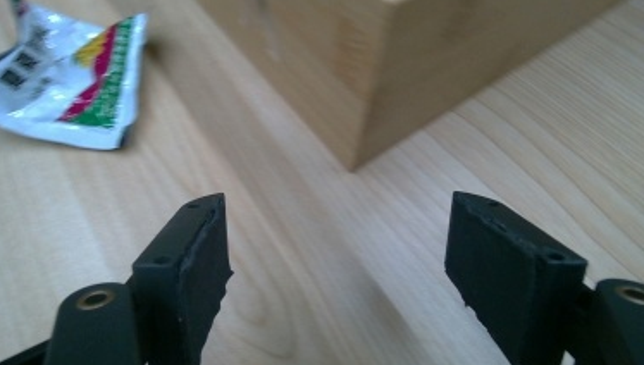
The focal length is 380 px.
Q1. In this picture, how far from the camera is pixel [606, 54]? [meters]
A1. 0.192m

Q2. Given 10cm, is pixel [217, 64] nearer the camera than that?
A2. no

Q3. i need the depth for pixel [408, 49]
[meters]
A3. 0.105m

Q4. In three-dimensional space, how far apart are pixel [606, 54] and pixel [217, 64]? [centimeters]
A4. 19.1cm

